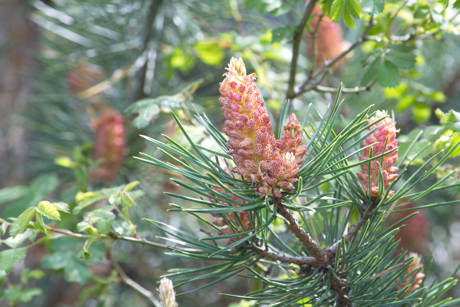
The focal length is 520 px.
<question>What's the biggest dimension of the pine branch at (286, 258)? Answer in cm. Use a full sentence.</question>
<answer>The physical length of the pine branch at (286, 258) comes to roughly 2.8 centimetres.</answer>
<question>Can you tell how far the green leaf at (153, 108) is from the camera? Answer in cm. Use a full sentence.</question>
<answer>In this image, the depth of the green leaf at (153, 108) is roughly 26.5 centimetres.</answer>
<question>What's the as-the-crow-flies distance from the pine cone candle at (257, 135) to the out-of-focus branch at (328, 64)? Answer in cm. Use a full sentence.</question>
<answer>The Euclidean distance from the pine cone candle at (257, 135) to the out-of-focus branch at (328, 64) measures 9.7 centimetres.</answer>
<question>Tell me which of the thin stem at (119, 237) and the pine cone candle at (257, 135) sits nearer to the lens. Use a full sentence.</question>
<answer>Between the thin stem at (119, 237) and the pine cone candle at (257, 135), the lens is nearest to the pine cone candle.</answer>
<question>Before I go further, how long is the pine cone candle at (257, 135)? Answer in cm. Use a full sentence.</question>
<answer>Physically, the pine cone candle at (257, 135) is about 5.2 centimetres in length.</answer>
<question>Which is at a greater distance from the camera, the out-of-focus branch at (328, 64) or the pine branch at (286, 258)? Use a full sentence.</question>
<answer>Of the pair the out-of-focus branch at (328, 64) and the pine branch at (286, 258), the one farther out is the out-of-focus branch.</answer>
